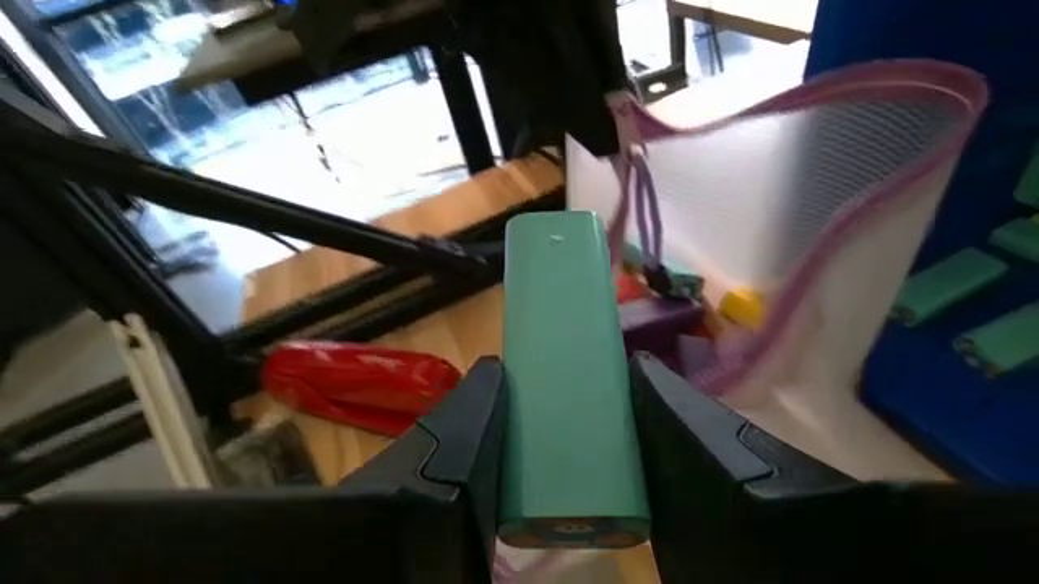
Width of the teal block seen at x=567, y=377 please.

2.3 centimetres

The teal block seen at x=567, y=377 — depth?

9.8 centimetres

